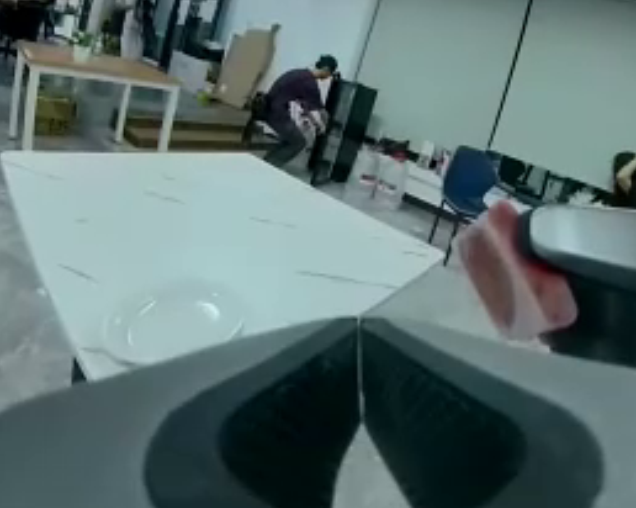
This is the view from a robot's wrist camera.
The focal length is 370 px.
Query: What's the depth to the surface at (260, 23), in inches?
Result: 180.7 in.
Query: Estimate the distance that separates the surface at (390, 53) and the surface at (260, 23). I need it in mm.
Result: 2142 mm.
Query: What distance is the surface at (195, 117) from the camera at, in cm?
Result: 398.2 cm.
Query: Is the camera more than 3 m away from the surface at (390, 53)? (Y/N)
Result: Y.
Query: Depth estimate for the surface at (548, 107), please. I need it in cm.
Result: 298.3 cm.
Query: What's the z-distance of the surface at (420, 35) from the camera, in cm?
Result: 348.0 cm.
